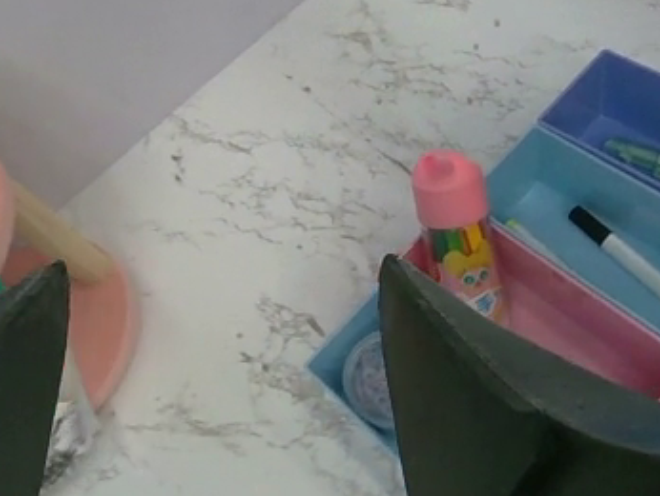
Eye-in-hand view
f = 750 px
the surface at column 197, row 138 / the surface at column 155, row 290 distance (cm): 15.1
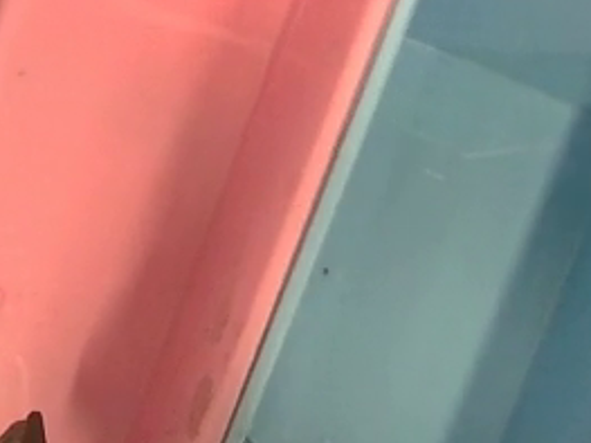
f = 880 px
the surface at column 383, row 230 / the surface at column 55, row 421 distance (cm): 7.3
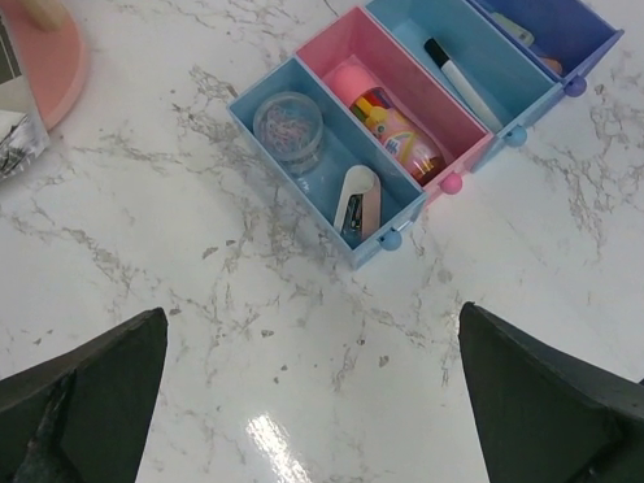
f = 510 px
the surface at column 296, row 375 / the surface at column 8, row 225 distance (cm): 30.7
